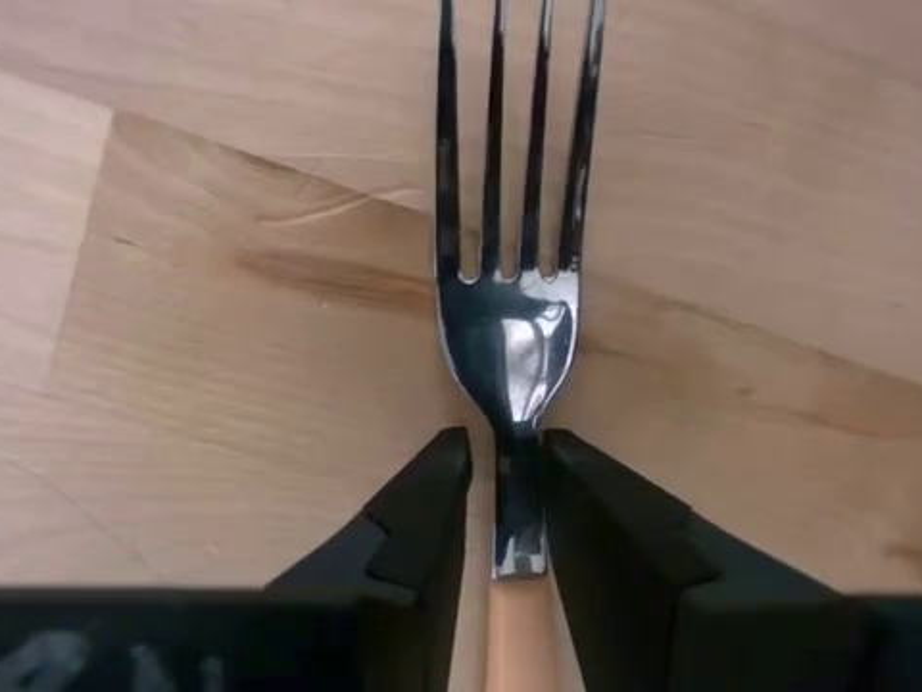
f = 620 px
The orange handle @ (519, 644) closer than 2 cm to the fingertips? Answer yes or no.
No
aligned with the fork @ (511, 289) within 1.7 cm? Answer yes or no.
No
